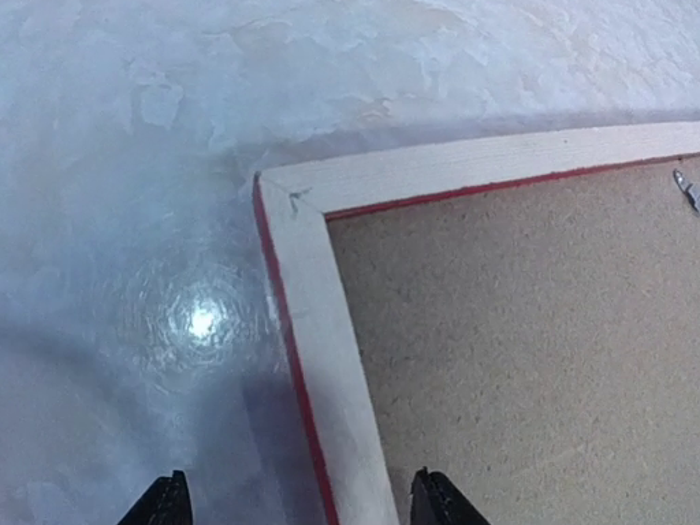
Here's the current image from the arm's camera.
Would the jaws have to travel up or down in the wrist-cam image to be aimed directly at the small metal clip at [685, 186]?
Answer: up
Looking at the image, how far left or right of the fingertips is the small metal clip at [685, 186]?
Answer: right 7 inches
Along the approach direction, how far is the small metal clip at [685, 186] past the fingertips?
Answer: about 4 inches
